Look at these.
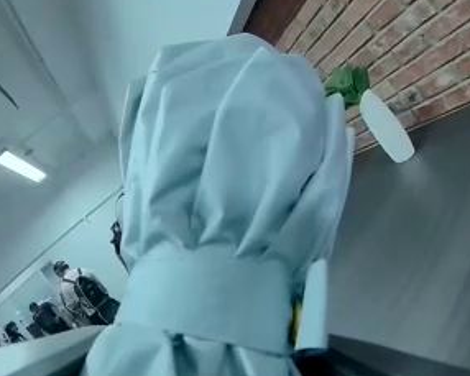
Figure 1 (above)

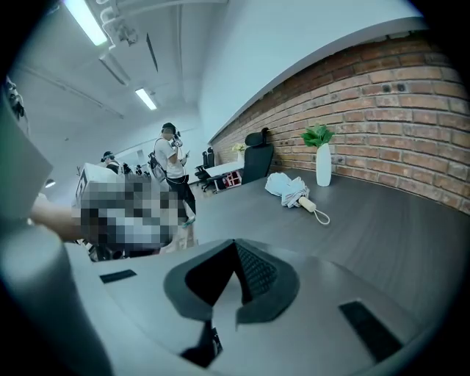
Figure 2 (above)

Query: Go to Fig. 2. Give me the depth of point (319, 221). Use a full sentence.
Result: The scene depth at point (319, 221) is 286 millimeters.
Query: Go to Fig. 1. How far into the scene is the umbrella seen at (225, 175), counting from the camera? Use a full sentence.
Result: Along the camera's viewing axis, the umbrella seen at (225, 175) is 92 millimeters out.
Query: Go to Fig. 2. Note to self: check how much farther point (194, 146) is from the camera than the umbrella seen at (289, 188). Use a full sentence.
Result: Subtracting the depth of the umbrella seen at (289, 188) from that of point (194, 146) gives 3568 millimeters.
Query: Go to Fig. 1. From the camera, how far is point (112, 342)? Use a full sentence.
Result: The estimated depth of point (112, 342) from the camera is 64 millimeters.
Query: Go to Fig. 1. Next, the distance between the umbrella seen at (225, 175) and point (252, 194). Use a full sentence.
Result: The actual distance between the umbrella seen at (225, 175) and point (252, 194) is close to 12 millimeters.
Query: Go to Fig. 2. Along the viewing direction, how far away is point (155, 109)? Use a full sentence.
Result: The range from the camera to point (155, 109) is 2832 millimeters.
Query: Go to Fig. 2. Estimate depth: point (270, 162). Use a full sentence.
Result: Point (270, 162) appears at a camera distance of 905 millimeters.
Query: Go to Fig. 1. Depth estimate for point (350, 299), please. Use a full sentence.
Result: Point (350, 299) is at a depth of 357 millimeters.
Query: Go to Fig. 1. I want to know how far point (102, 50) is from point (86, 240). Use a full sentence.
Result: From point (102, 50) to point (86, 240) it is 3133 millimeters.
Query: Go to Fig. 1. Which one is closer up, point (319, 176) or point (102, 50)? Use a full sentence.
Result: Measured from the camera, the closer of point (319, 176) and point (102, 50) is point (319, 176).
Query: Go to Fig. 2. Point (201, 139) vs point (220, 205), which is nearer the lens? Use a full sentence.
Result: Of point (220, 205) and point (201, 139), the one nearer the lens is point (220, 205).
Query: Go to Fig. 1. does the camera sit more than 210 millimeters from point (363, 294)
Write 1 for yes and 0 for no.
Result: 1
